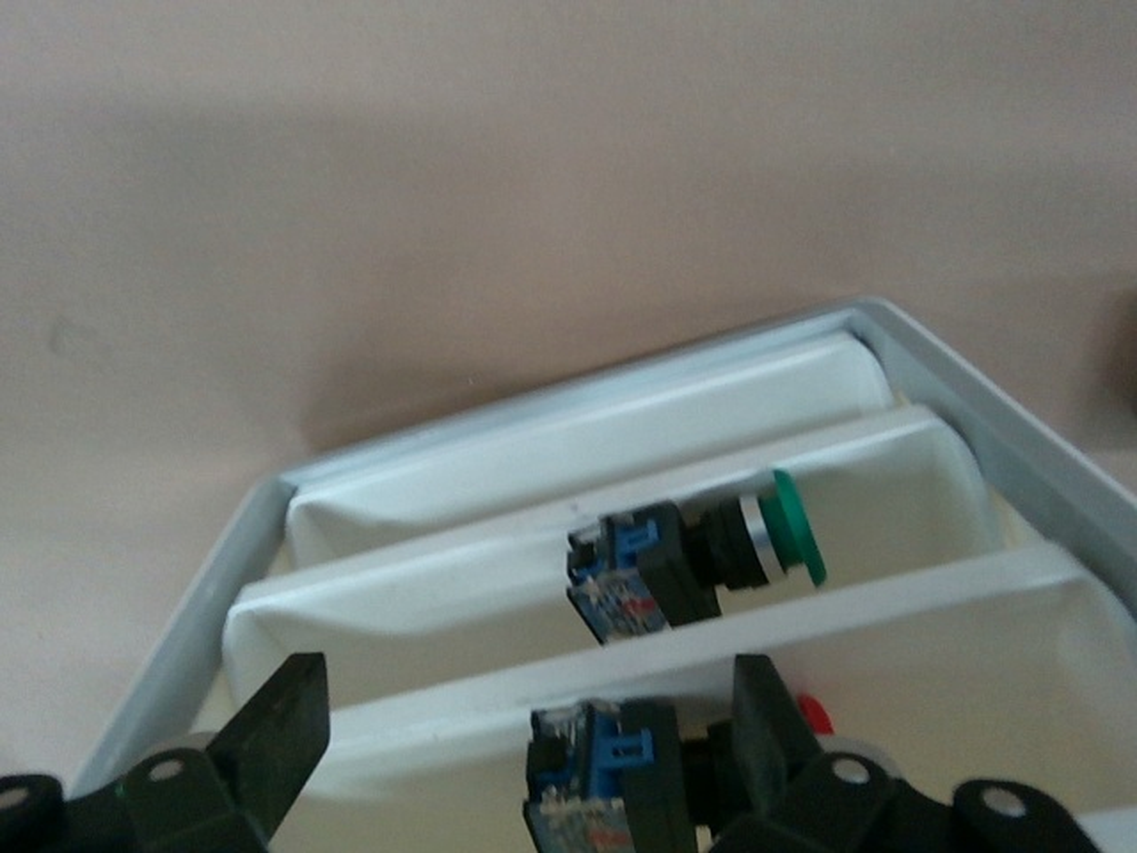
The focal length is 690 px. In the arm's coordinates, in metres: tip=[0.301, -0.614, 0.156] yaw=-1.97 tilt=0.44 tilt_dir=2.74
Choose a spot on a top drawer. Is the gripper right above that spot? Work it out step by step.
Top drawer: pixel (587, 443)
Where the gripper would land: (542, 500)
Offset right in the picture ≈ 0.016 m
Offset up in the picture ≈ -0.015 m, after correcting for the viewing angle (in raw pixels, the point is above the landing spot)
Picture right, in the arm's axes = (cos(yaw), sin(yaw)) = (cos(-1.97), sin(-1.97)) = (-0.389, -0.921)
Picture up, in the arm's axes = (-sin(yaw), cos(yaw)) = (0.921, -0.389)
Move = offset right × picture right + offset up × picture up = 0.016 × (-0.389, -0.921) + (-0.015) × (0.921, -0.389) = (-0.020, -0.009) m
New position = tip + move = (0.301, -0.614) + (-0.020, -0.009) = (0.281, -0.623) m
Length of the move = √((-0.020)² + (-0.009)²) = 0.022 m
Lined up (within 0.02 m)? 0.022 ≥ 0.02, so no
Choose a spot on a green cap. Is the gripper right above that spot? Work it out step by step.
Green cap: pixel (784, 530)
Where the gripper would land: (542, 500)
Offset right in the picture ≈ 0.073 m
Offset up in the picture ≈ 0.007 m, after correcting for the viewing angle (in raw pixels, the point is below the landing spot)
Picture right, in the arm's axes = (cos(yaw), sin(yaw)) = (cos(-1.97), sin(-1.97)) = (-0.389, -0.921)
Picture up, in the arm's axes = (-sin(yaw), cos(yaw)) = (0.921, -0.389)
Move = offset right × picture right + offset up × picture up = 0.073 × (-0.389, -0.921) + 0.007 × (0.921, -0.389) = (-0.022, -0.070) m
New position = tip + move = (0.301, -0.614) + (-0.022, -0.070) = (0.279, -0.684) m
Length of the move = √((-0.022)² + (-0.070)²) = 0.073 m
Lined up (within 0.02 m)? 0.073 ≥ 0.02, so no
